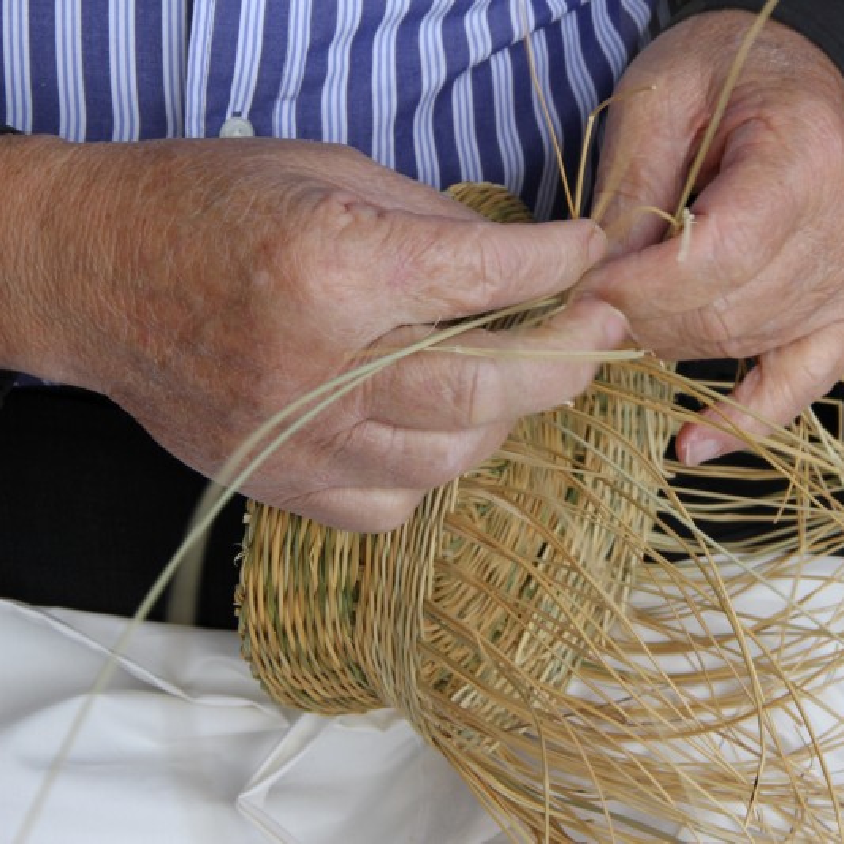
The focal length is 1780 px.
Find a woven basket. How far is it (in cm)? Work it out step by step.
Position in the image: (466, 569)
Opposite edges: (281, 702), (665, 422)
Size in the image = sqrt((665 - 281)^2 + (702 - 422)^2) = 475 px
Actual size ≈ 11.5 cm
Depth = focal length * actual size / size in the image = 1780 * 11.5 / 475 = 43.1 cm
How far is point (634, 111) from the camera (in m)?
0.442
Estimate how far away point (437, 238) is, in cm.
36.7
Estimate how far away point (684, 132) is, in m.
0.443
